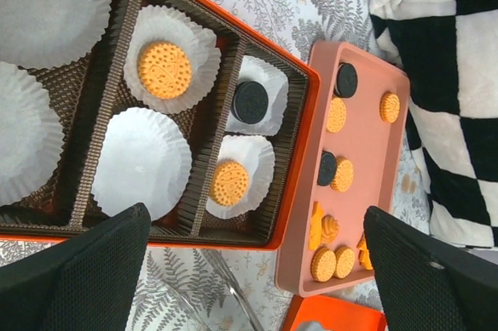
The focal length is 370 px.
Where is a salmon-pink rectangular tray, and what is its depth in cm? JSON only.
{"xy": [367, 141], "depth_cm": 57.2}
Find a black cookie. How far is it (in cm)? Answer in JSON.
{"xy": [249, 107], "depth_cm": 39.0}
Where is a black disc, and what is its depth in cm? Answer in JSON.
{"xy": [327, 167], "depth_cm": 48.2}
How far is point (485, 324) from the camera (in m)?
0.069
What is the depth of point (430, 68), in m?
0.543
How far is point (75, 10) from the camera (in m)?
0.265
